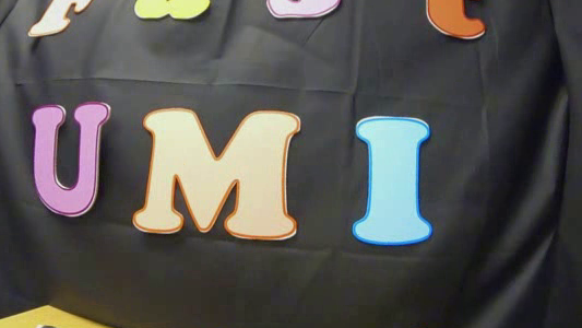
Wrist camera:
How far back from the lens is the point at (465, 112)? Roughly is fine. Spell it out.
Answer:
Seven hundred sixty millimetres
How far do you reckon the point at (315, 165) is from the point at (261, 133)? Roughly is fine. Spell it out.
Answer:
One hundred forty-six millimetres
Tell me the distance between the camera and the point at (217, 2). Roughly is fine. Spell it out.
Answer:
Eight hundred fifty-nine millimetres
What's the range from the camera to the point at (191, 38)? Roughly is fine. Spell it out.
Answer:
Eight hundred forty-four millimetres
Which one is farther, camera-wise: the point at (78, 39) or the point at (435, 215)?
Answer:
The point at (78, 39)
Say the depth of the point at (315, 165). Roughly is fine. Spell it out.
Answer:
Seven hundred seventy-three millimetres
